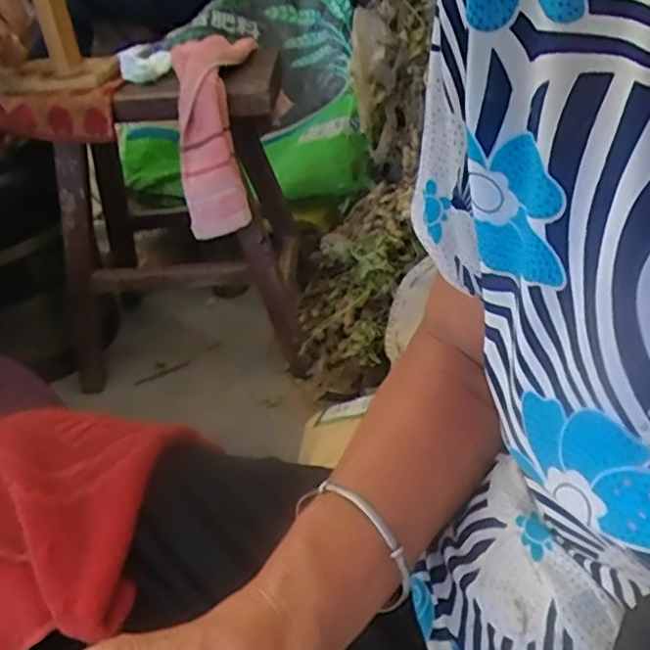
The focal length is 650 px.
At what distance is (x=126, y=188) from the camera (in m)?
1.104

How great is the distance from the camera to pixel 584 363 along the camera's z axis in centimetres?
22.4

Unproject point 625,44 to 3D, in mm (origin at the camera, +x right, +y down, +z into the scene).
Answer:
(86, -80, 186)

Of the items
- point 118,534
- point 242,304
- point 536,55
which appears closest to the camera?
point 536,55

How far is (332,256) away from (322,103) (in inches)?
13.85

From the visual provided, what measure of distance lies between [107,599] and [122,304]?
2.442 feet

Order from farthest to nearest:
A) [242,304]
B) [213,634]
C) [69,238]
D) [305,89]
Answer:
[305,89]
[242,304]
[69,238]
[213,634]

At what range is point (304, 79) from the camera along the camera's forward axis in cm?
130.1

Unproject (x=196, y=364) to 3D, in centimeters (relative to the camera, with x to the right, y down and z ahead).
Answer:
(-22.1, 6.8, 112.0)

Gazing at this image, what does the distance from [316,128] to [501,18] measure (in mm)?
1002

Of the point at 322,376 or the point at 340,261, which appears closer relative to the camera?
the point at 322,376

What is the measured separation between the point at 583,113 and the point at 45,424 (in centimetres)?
40.0

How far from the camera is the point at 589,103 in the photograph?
0.662ft

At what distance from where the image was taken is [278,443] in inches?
35.97

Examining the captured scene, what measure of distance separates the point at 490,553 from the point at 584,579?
0.049 m

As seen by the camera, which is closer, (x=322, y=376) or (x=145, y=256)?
(x=322, y=376)

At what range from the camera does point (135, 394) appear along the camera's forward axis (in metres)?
1.044

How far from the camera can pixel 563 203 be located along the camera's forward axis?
0.218 m

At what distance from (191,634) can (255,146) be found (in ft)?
2.545

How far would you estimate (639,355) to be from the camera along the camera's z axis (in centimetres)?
20.8

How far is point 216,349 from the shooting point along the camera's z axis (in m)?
1.144

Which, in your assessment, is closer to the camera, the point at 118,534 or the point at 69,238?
the point at 118,534

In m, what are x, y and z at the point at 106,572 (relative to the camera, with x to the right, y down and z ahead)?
(-0.137, 0.155, 0.409)
